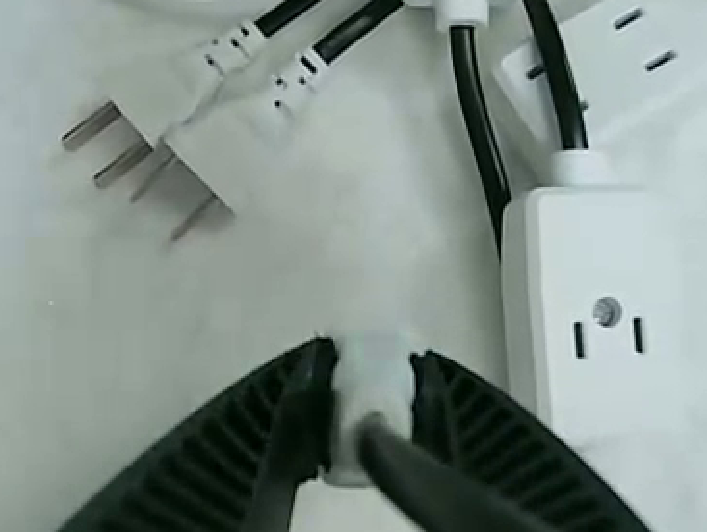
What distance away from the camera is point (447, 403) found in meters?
0.12

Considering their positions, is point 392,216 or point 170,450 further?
point 392,216

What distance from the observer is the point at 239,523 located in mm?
96

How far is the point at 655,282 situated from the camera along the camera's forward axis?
171 millimetres

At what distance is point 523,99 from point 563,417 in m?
0.07

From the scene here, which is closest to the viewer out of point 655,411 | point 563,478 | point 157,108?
point 563,478

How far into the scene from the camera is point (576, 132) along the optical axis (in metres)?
0.18

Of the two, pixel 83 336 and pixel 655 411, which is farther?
pixel 83 336

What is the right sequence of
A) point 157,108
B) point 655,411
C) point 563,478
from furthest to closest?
point 157,108, point 655,411, point 563,478

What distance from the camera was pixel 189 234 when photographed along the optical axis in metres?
0.21

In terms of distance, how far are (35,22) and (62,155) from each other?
40 mm

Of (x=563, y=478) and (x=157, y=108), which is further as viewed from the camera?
(x=157, y=108)

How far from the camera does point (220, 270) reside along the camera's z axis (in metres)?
0.21

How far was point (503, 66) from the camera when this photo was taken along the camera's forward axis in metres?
0.19

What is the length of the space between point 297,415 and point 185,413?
90 millimetres

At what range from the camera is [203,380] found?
0.20 metres

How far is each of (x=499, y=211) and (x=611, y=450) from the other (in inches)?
2.23

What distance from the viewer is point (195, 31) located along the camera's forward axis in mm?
225

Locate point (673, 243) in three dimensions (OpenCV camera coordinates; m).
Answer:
(0.065, -0.005, 0.177)

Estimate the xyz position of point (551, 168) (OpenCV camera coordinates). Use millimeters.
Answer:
(41, -20, 180)

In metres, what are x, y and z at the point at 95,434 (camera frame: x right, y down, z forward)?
(-0.059, 0.039, 0.204)

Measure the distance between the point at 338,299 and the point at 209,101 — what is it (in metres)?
0.06

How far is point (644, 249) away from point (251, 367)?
91 mm
